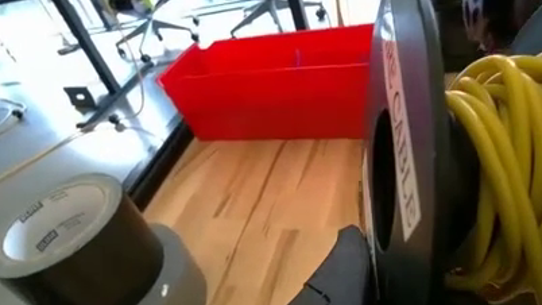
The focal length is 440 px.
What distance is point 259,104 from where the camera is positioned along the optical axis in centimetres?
54.2

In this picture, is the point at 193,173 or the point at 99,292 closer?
the point at 99,292

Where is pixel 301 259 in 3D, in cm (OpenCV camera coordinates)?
(2.9, 10.0, 40.2)

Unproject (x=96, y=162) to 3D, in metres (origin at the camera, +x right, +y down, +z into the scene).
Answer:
(-0.932, 0.059, 2.467)

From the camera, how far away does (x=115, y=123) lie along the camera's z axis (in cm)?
279.8

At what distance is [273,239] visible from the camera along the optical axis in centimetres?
43.5

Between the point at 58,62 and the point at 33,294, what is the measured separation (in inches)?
156.62

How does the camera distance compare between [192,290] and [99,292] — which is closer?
[99,292]

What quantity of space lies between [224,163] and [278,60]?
0.508ft

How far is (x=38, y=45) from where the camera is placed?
12.612 ft

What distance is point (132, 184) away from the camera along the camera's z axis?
21.77 inches

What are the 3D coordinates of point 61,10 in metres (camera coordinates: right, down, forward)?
(-1.218, -0.829, 2.755)

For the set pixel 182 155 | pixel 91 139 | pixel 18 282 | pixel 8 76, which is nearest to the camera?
pixel 18 282

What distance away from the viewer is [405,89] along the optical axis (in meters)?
0.076

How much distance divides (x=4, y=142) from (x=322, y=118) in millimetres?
3074

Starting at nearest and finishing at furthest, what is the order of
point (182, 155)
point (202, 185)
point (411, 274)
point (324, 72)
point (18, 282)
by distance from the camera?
point (411, 274)
point (18, 282)
point (324, 72)
point (202, 185)
point (182, 155)

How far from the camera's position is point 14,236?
1.151 feet

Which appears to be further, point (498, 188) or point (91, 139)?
point (91, 139)

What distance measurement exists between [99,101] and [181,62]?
2.681m

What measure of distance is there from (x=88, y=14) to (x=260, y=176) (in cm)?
352.9

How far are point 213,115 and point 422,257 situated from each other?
1.741 feet

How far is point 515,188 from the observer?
8.1 centimetres

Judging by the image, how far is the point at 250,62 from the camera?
61.0 centimetres
